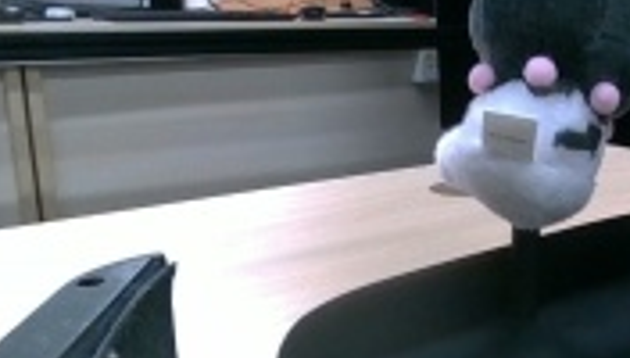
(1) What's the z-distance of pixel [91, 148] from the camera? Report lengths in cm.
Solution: I'd say 150.7 cm.
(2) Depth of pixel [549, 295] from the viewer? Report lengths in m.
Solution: Around 0.346 m.
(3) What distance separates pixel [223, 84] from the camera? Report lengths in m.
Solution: Maybe 1.601 m.
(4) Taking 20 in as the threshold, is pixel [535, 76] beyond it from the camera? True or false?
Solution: False
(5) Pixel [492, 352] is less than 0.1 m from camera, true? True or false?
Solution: False
